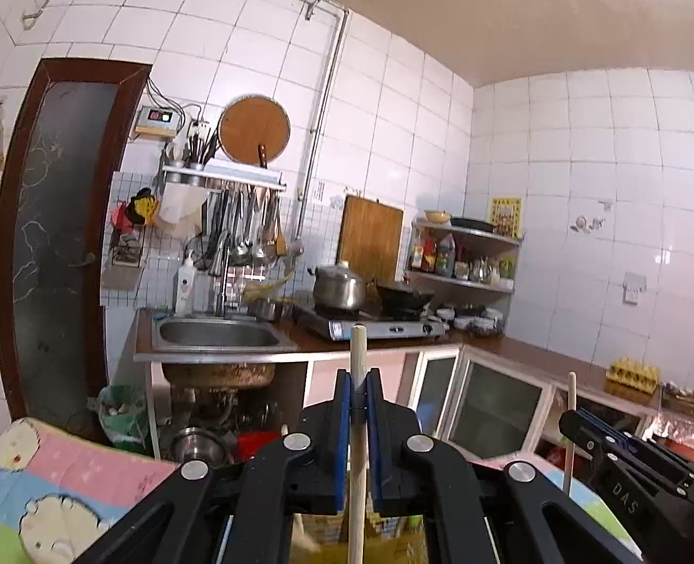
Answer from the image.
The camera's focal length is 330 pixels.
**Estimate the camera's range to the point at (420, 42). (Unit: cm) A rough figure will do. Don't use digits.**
One hundred eighty-six centimetres.

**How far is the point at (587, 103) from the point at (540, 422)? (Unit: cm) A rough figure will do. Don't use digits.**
Two hundred four centimetres.

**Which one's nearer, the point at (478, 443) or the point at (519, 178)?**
The point at (478, 443).

